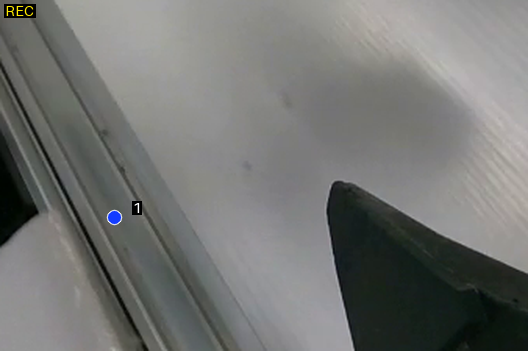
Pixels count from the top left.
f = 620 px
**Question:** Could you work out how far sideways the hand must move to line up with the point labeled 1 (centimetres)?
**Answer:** left by 3.0 cm

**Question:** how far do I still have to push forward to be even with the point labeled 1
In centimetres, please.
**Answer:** 10.7 cm

